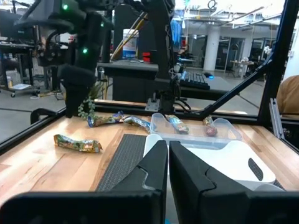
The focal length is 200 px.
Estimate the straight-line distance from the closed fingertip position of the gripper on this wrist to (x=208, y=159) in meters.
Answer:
0.308

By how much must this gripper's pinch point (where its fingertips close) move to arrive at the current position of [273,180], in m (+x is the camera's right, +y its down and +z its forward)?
(0.163, 0.076, 0.168)

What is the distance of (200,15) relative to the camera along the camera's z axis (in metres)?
4.058

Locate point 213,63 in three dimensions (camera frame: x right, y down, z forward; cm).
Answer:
(137.1, -104.0, 428.7)

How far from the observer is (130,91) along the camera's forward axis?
1.354 meters

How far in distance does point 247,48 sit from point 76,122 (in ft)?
14.406

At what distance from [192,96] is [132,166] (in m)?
0.669

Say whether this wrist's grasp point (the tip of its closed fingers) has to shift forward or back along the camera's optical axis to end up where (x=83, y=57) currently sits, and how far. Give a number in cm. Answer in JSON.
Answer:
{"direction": "forward", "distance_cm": 27.1}

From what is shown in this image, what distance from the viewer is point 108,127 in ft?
2.042

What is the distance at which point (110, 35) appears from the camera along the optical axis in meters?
1.153

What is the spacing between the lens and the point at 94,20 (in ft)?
1.253

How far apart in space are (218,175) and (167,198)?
0.255 meters

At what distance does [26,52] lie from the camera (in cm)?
354.8

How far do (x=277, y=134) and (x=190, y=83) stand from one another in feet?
1.553

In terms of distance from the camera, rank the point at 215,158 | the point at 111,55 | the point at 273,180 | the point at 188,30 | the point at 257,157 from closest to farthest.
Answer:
the point at 273,180 → the point at 257,157 → the point at 215,158 → the point at 111,55 → the point at 188,30

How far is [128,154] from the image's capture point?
477mm

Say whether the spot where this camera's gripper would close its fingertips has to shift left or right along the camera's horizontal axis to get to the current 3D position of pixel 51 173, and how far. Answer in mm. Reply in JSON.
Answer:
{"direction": "left", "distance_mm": 206}

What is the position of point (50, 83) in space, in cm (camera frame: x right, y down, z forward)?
(-178.2, -52.3, 362.8)

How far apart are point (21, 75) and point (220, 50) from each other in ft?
12.789

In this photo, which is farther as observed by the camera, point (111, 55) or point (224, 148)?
point (111, 55)

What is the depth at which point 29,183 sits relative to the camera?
1.210 ft

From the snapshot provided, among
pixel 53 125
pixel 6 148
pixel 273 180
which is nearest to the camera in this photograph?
pixel 273 180

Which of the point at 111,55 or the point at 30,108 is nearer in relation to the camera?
the point at 111,55

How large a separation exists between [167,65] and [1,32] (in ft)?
12.254

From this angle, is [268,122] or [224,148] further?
[268,122]

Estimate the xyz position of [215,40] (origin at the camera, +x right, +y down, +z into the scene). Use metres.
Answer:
(1.367, -1.482, 4.150)

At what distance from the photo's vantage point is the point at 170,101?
0.758m
